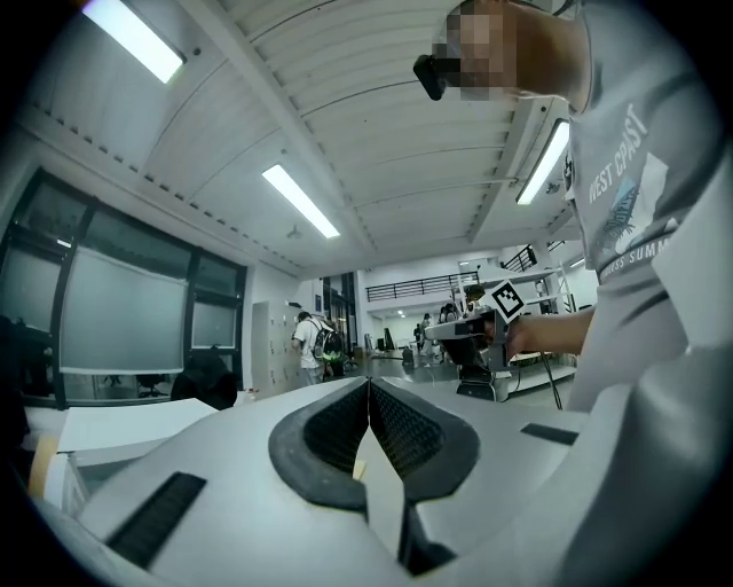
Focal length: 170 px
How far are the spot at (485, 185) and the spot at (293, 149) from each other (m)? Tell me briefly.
About 2.29 meters.

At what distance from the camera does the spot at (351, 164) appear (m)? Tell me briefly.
I'd estimate 1.54 meters.

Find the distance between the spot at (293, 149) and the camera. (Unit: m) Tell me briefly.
1.28 meters.

